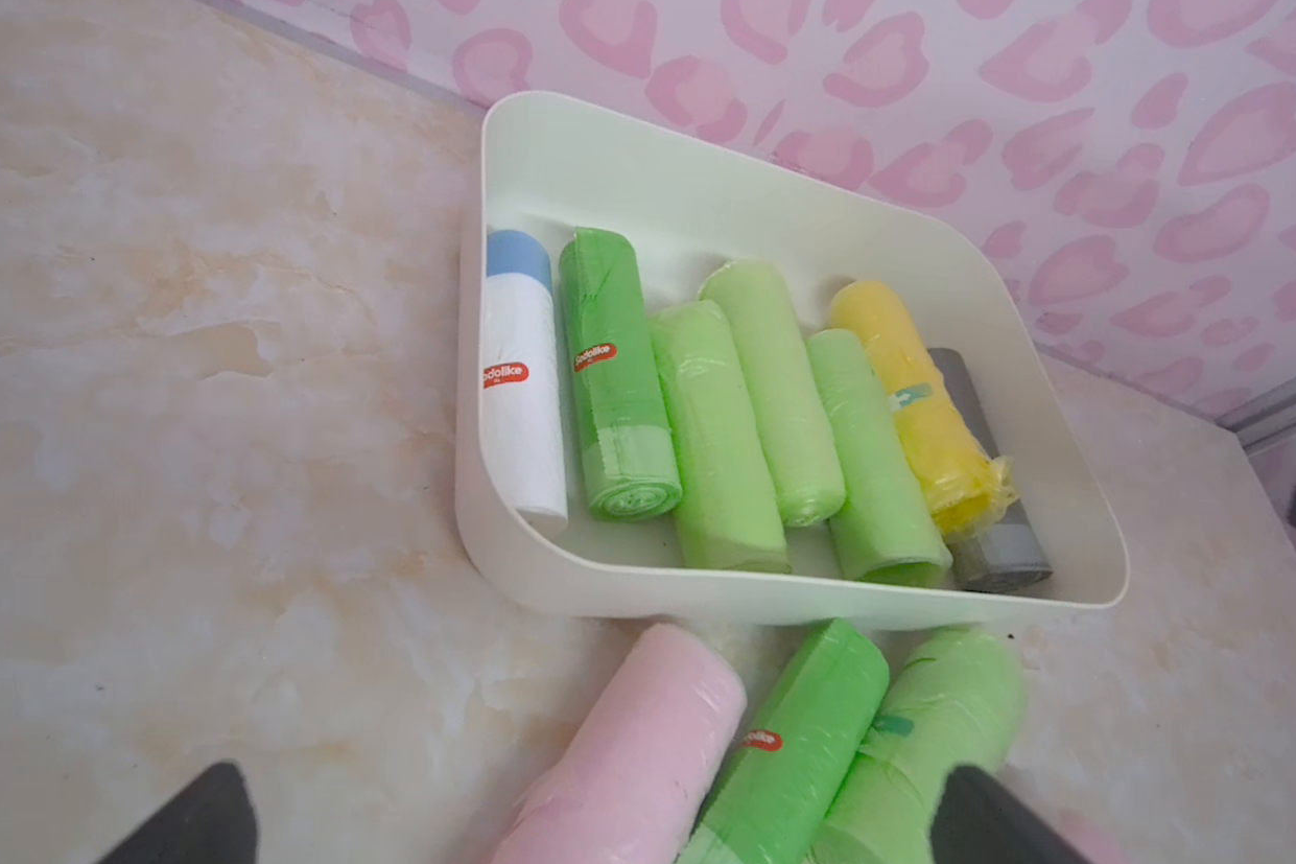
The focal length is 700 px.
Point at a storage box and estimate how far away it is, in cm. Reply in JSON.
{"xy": [575, 164], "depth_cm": 41.2}
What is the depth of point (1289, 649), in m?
0.529
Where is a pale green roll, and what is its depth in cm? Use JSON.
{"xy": [750, 290], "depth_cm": 40.7}
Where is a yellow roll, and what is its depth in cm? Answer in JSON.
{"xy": [965, 482], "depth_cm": 38.3}
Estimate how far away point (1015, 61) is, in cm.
45.7
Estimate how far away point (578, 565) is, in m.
0.248
